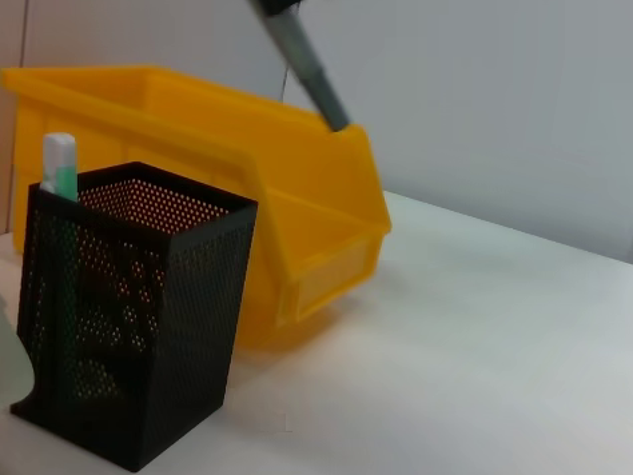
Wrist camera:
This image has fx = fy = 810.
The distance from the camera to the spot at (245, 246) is 14.8 in.
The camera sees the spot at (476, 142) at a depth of 33.7 in.
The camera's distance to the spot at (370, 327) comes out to 21.2 in.
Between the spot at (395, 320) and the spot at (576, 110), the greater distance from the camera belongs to the spot at (576, 110).
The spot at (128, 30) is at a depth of 24.5 in.
